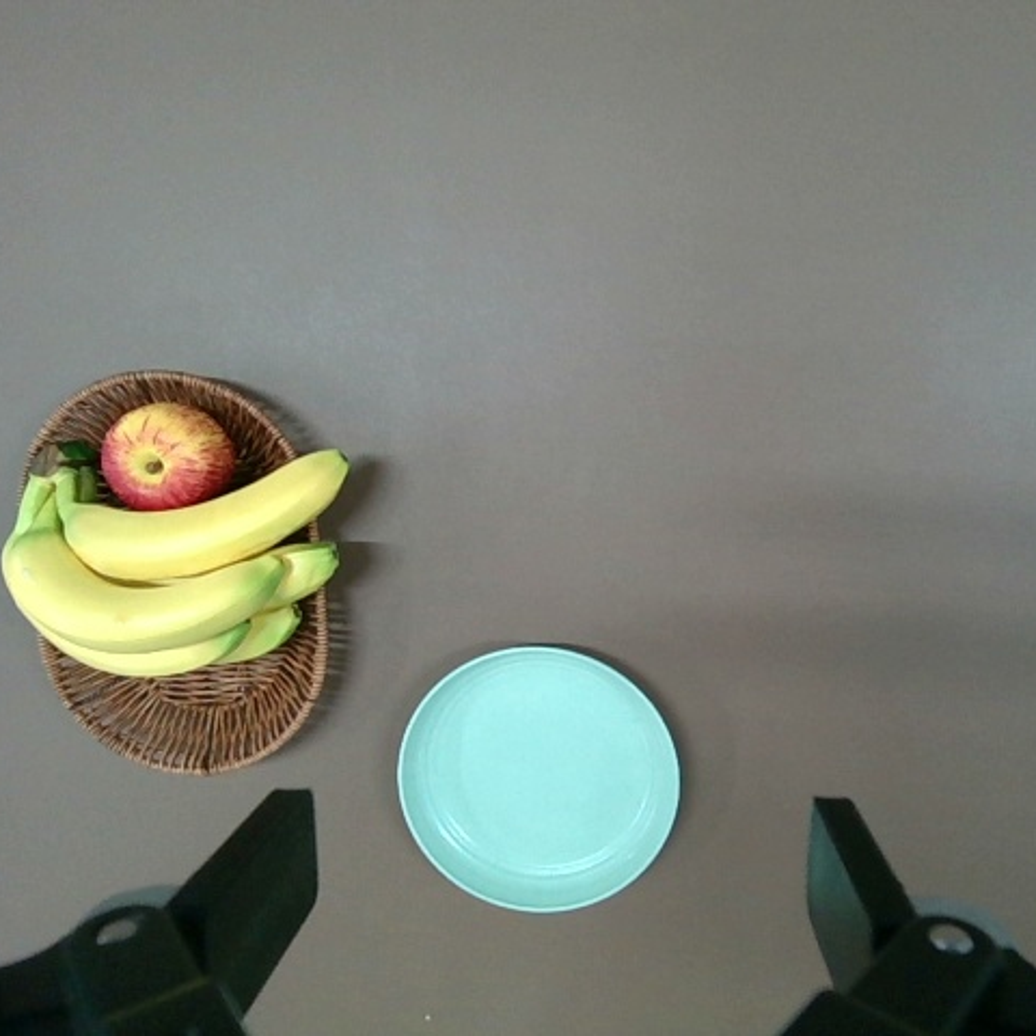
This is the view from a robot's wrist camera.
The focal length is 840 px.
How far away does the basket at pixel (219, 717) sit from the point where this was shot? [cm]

59.9

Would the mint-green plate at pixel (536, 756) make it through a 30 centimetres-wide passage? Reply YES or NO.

YES

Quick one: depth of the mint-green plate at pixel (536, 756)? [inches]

23.8

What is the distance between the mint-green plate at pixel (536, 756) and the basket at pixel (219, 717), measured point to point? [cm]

23.0

